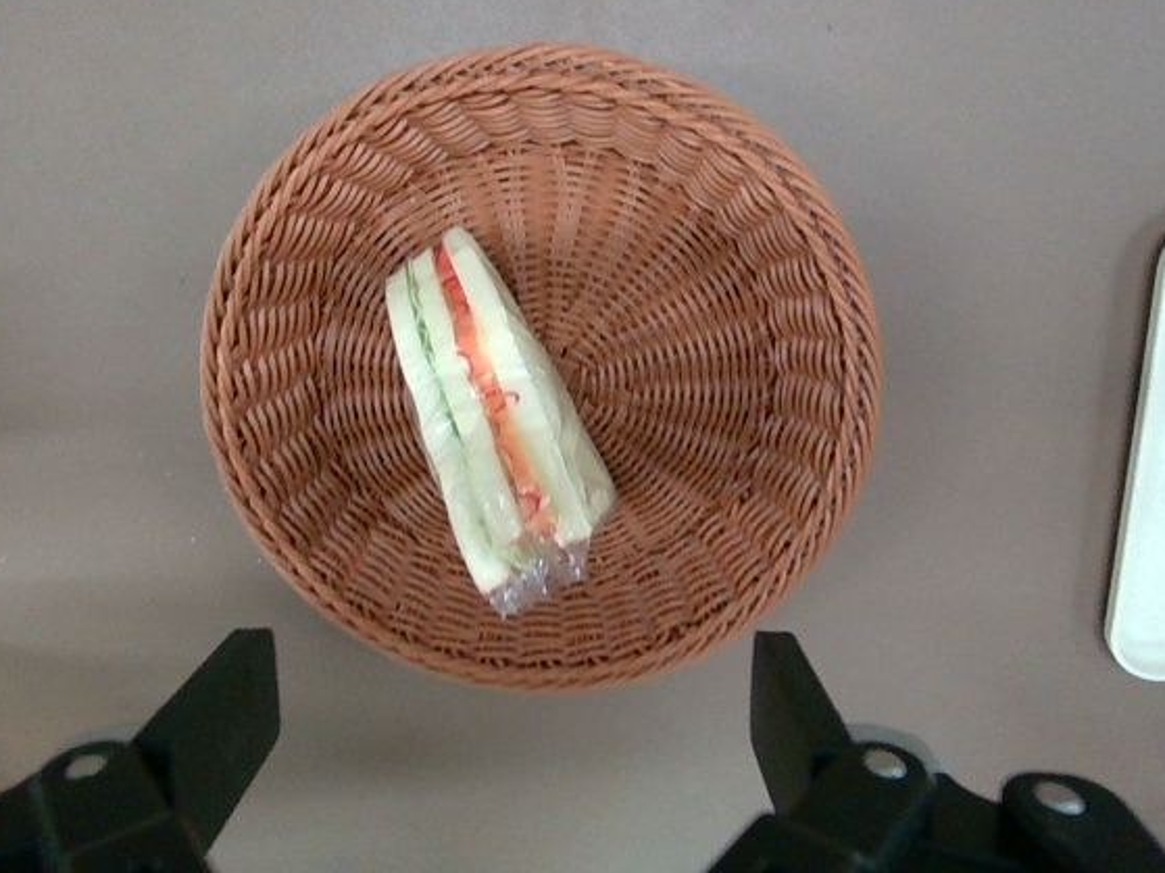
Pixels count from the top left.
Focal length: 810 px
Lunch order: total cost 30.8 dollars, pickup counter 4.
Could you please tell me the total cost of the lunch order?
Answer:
The total cost of the lunch order is 30.8 dollars.
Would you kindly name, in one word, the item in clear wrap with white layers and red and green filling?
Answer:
Sandwich
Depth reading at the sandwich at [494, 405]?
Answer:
31.0 cm
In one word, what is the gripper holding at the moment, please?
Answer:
Nothing
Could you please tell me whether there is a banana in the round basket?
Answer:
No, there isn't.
